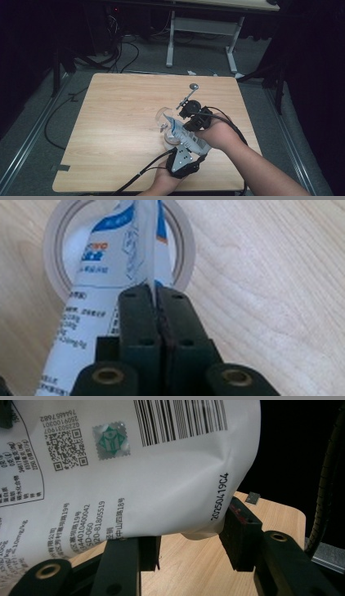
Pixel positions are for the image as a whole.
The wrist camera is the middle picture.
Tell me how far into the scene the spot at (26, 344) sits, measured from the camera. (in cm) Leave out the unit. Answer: 26.8
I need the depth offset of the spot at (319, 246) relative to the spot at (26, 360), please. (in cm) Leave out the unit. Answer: 5.1
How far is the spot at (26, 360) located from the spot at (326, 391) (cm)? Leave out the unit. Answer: 23.4
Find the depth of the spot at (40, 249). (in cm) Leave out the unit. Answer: 27.3
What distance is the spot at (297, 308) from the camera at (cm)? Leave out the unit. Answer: 31.2
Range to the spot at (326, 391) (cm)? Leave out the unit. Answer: 31.4
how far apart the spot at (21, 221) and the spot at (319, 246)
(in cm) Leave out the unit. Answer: 23.4
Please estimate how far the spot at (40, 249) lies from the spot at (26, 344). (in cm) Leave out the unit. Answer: 7.2
